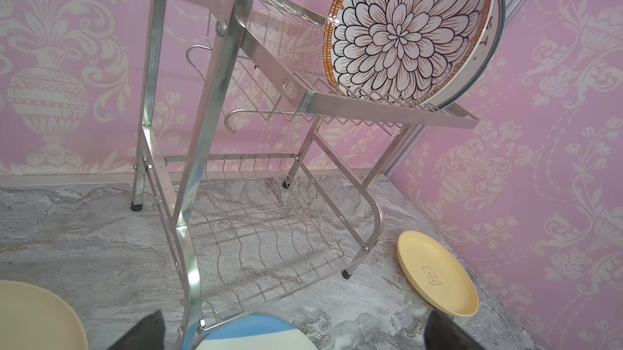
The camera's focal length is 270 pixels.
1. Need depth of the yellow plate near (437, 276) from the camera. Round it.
0.63 m.
